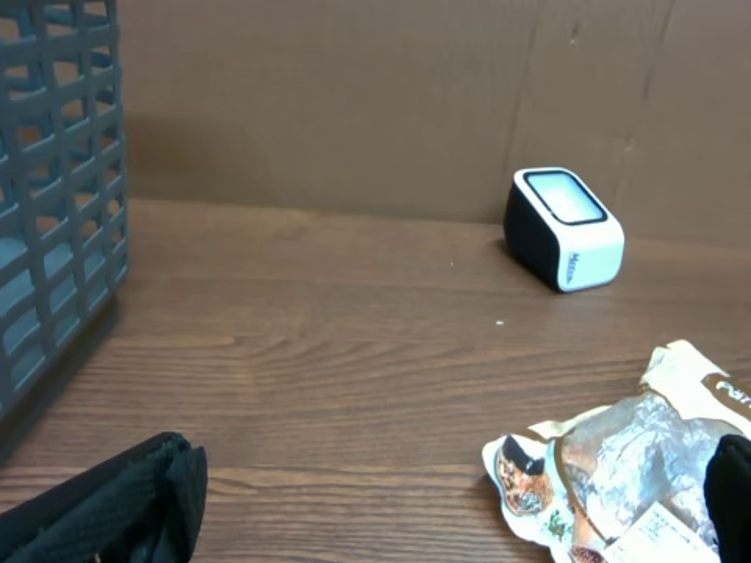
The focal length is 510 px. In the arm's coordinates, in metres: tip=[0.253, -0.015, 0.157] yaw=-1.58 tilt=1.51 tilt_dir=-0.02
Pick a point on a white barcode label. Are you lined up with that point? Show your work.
White barcode label: at (657, 540)
Going straight down, the gripper lands: below the picture
Gap right in the picture: about 0.130 m
Gap up in the picture: about 0.088 m
Picture right, in the arm's axes = (cos(yaw), sin(yaw)) = (cos(-1.58), sin(-1.58)) = (-0.009, -1.000)
Picture up, in the arm's axes = (-sin(yaw), cos(yaw)) = (1.000, -0.009)
Move = gap right * picture right + gap up * picture up = 0.130 * (-0.009, -1.000) + 0.088 * (1.000, -0.009) = (0.087, -0.131) m
Goal = tip + move = (0.253, -0.015) + (0.087, -0.131) = (0.340, -0.146) m
Length of the move = sqrt(0.087^2 + (-0.131)^2) = 0.157 m
Lined up (within 0.02 m)? 0.157 >= 0.02, so no
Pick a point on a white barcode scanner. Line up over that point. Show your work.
White barcode scanner: at (564, 232)
Going straight down, the gripper lands: below the picture
Gap right in the picture: about 0.138 m
Gap up in the picture: about 0.386 m
Picture right, in the arm's axes = (cos(yaw), sin(yaw)) = (cos(-1.58), sin(-1.58)) = (-0.009, -1.000)
Picture up, in the arm's axes = (-sin(yaw), cos(yaw)) = (1.000, -0.009)
Move = gap right * picture right + gap up * picture up = 0.138 * (-0.009, -1.000) + 0.386 * (1.000, -0.009) = (0.385, -0.141) m
Goal = tip + move = (0.253, -0.015) + (0.385, -0.141) = (0.638, -0.156) m
Length of the move = sqrt(0.385^2 + (-0.141)^2) = 0.410 m
Lined up to begin with (within 0.02 m)? 0.410 >= 0.02, so no
